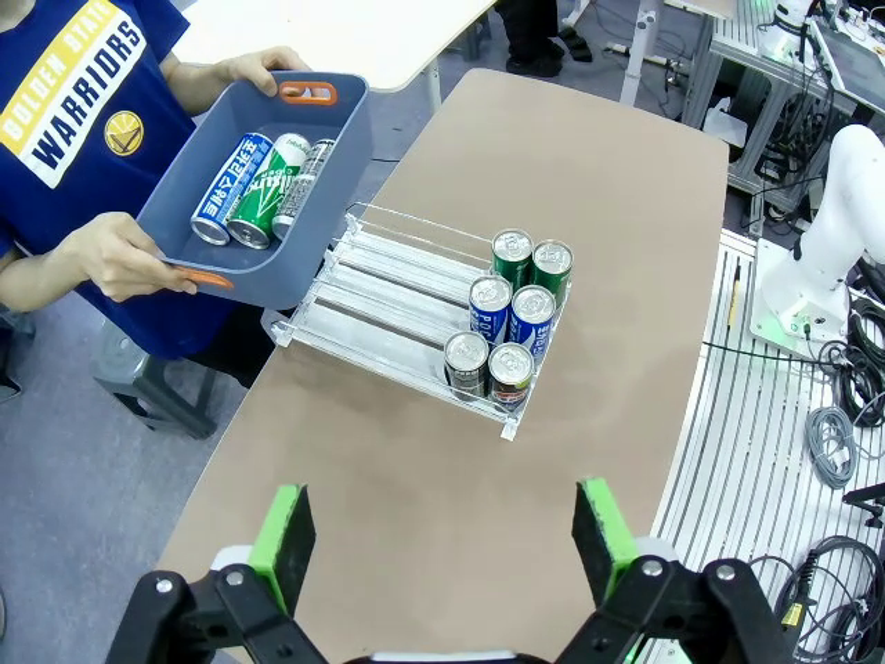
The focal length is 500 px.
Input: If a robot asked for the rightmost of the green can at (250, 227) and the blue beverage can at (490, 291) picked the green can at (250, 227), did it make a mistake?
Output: yes
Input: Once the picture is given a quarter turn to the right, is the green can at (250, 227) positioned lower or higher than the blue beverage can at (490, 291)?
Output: higher
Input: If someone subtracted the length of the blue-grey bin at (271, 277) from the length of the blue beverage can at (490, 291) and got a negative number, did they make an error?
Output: no
